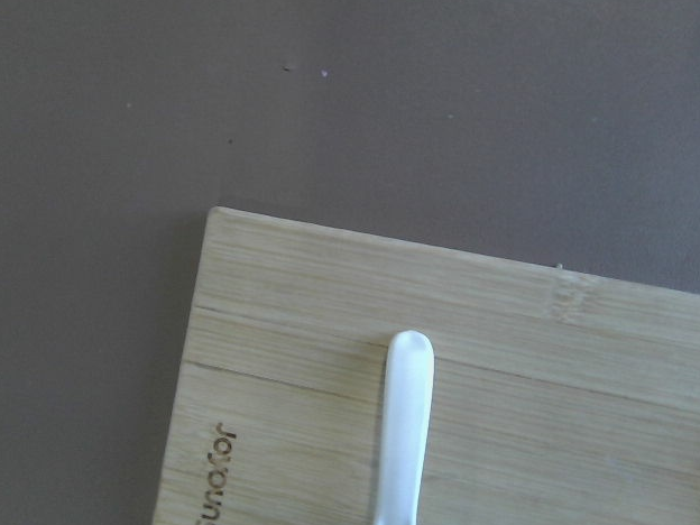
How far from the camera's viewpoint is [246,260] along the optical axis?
8.07 inches

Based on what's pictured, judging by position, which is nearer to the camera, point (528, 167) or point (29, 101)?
point (528, 167)

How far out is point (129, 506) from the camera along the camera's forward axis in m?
0.232

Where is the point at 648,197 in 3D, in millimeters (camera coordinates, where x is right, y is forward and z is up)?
(117, 202, 25)

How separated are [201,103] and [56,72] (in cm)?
7.0

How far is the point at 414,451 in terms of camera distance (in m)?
0.181

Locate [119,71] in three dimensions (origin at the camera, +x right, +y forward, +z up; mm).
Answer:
(-102, 229, 84)

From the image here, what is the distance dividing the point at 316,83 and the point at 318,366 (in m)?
0.117

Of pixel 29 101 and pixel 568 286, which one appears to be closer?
pixel 568 286

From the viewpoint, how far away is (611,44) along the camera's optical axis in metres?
0.203

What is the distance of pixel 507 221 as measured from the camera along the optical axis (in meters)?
0.209

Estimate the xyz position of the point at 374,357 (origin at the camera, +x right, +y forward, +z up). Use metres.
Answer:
(0.009, 0.199, -0.036)

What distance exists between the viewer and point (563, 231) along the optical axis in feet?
0.676

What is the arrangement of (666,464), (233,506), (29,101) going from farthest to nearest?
(29,101) > (233,506) > (666,464)

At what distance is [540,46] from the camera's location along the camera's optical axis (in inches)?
8.12

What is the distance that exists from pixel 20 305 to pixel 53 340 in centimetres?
2.2

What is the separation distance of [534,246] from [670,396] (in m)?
0.072

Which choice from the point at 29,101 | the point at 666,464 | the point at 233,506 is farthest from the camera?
the point at 29,101

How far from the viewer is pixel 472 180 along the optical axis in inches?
8.28

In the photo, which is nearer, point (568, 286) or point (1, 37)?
point (568, 286)

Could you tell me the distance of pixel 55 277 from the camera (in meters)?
0.235

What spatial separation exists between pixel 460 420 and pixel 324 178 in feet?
0.362

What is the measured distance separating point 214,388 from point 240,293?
4.0 centimetres
